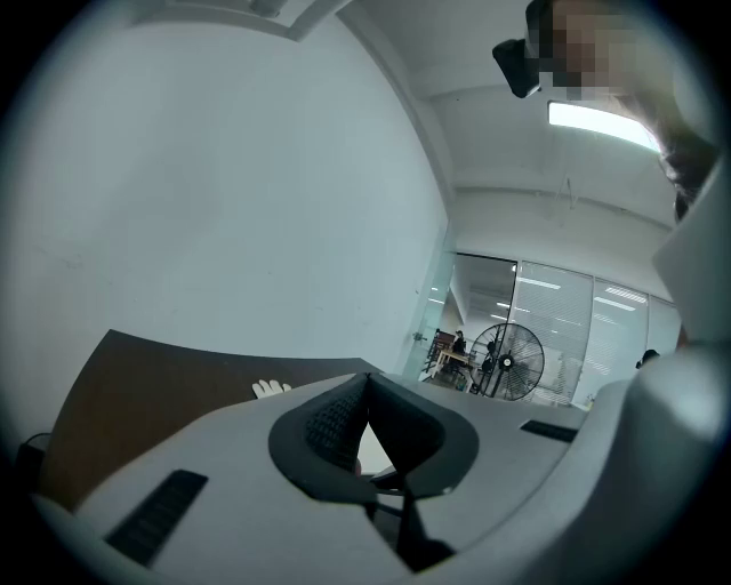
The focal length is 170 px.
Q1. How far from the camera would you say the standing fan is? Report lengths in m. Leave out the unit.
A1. 1.55

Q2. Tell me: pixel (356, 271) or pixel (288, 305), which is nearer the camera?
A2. pixel (288, 305)

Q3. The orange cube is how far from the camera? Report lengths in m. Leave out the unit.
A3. Orange cube not visible.

